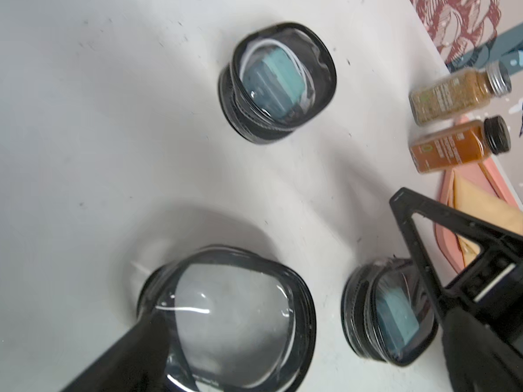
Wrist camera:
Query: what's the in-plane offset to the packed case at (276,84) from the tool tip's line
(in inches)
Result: 0.8 inches to the left, 1.3 inches up
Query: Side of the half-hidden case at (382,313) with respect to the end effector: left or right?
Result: Right
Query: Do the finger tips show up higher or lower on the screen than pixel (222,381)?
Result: Higher
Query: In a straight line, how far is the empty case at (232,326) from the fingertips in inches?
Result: 5.0 inches
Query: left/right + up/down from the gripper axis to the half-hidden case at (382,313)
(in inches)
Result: 2.6 inches to the right, 5.5 inches down
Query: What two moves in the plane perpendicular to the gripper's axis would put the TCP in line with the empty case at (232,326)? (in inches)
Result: 1.9 inches to the left, 3.8 inches down
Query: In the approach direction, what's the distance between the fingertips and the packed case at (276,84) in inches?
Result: 6.4 inches
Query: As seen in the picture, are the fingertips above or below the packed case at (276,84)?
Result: Below
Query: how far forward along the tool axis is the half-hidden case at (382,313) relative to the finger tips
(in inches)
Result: 4.3 inches
